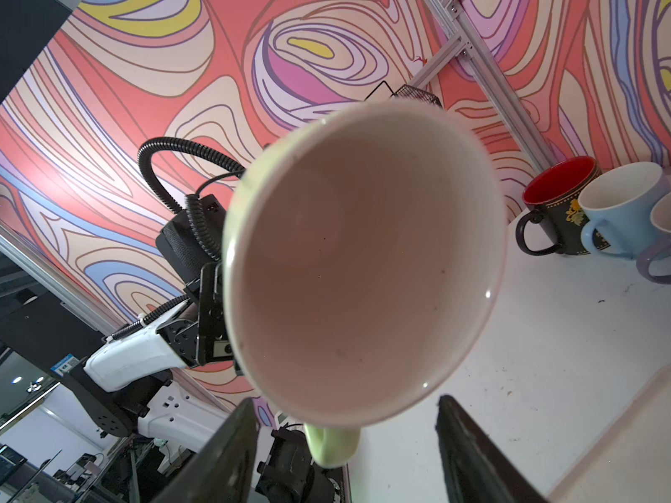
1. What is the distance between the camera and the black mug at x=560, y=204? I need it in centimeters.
41.7 centimeters
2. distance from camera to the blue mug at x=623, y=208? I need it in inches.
13.1 inches
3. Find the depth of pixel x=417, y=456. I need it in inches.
16.6 inches
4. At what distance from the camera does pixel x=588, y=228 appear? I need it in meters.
0.356 meters
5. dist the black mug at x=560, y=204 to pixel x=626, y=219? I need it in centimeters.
8.6 centimeters
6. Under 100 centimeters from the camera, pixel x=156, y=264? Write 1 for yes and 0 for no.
1
